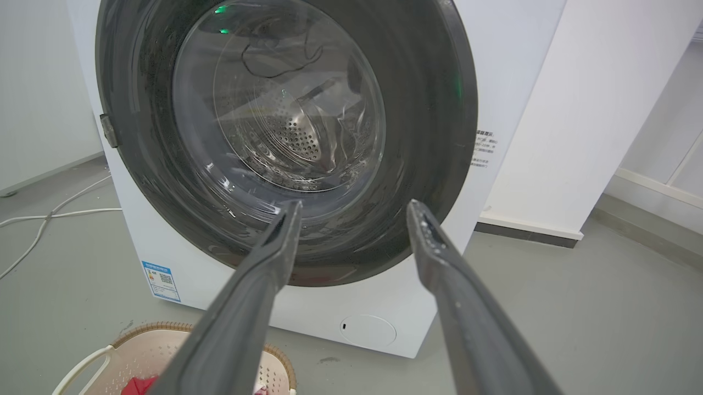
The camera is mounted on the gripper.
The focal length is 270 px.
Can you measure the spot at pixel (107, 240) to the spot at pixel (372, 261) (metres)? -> About 0.886 metres.
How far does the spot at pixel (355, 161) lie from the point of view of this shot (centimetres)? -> About 40.6 centimetres.
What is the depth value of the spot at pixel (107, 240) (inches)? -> About 31.9 inches.
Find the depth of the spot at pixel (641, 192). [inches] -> About 42.6 inches.
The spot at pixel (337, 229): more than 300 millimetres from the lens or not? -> Yes.
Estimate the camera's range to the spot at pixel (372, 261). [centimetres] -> About 39.0 centimetres.
